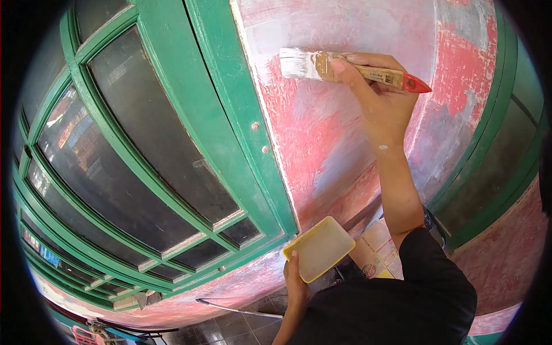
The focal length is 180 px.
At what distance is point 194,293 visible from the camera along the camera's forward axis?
21.67 inches

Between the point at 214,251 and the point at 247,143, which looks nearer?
the point at 247,143

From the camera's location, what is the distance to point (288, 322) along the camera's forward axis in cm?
31.7

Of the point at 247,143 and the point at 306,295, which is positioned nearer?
the point at 247,143

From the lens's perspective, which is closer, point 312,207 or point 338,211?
point 312,207

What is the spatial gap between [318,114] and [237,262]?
20.39 inches

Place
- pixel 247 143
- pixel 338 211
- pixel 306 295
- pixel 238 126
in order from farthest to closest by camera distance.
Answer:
pixel 338 211
pixel 306 295
pixel 247 143
pixel 238 126

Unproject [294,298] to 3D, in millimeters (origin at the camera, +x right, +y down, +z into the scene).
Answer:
(26, 293, 336)

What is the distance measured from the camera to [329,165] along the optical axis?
43.6cm

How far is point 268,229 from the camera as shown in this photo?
0.515m

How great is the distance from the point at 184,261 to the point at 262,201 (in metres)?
0.322

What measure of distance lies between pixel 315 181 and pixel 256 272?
20.35 inches

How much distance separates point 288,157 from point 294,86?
5.39 inches

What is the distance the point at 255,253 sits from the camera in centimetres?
56.0

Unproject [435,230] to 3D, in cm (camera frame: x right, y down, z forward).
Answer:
(64.6, 24.4, 51.1)

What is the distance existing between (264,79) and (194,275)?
60.6 cm

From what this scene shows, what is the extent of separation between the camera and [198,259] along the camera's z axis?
1.479ft

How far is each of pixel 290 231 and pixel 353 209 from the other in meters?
0.374

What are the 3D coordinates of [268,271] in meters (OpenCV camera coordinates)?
(-0.069, 0.468, 0.749)

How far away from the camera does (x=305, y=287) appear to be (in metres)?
0.352

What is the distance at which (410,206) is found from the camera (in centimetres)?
25.8

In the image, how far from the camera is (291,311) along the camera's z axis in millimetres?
329

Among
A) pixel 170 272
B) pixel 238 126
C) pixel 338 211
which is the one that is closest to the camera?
pixel 238 126
